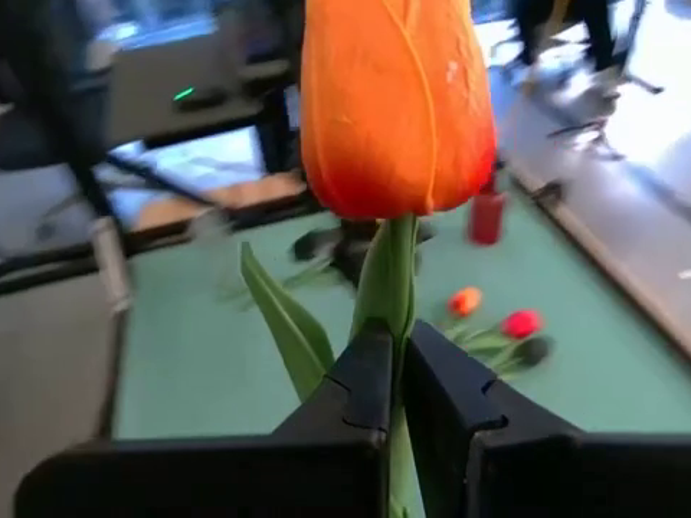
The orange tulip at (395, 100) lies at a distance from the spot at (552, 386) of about 23.7 in.
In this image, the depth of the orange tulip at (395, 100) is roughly 3.3 in.
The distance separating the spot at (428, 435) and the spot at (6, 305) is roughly 99.0 in.
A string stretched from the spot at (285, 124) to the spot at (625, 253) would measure 62.0 in.
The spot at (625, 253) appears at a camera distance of 76.4 in.
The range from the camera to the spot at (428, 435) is 3.1 in.
